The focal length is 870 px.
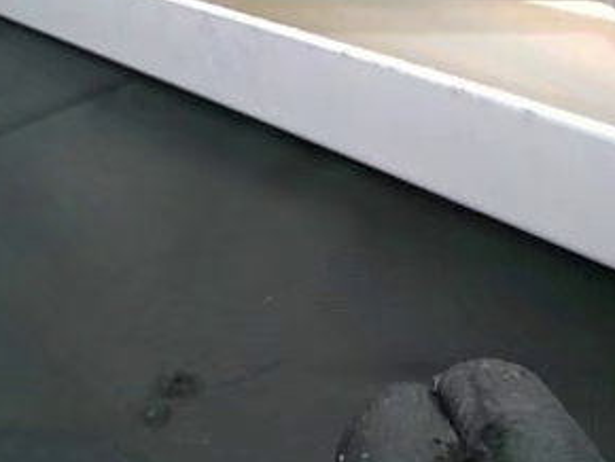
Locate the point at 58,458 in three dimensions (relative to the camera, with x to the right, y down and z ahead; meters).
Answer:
(-0.058, 0.053, 0.203)

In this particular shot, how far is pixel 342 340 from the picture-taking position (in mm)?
219

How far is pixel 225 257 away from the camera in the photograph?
0.835 ft

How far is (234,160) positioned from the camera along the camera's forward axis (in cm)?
29.8

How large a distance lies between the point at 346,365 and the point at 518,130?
7.1 cm

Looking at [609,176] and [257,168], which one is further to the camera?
[257,168]

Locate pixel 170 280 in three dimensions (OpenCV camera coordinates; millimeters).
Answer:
(-39, 15, 252)

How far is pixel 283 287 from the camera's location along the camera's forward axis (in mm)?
239

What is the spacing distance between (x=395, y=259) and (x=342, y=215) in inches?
1.10

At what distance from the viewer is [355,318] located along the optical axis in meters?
0.224

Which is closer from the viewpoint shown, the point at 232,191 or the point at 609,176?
the point at 609,176

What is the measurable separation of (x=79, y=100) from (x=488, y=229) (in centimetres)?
19.1

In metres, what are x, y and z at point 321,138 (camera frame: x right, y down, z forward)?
(0.005, -0.028, 0.273)

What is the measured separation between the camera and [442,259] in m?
0.236

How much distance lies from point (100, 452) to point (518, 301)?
4.25 inches

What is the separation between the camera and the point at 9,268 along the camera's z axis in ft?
0.890

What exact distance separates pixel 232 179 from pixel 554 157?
0.390ft

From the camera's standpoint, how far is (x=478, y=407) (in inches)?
3.12

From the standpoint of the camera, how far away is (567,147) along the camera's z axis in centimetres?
19.9

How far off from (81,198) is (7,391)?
87mm
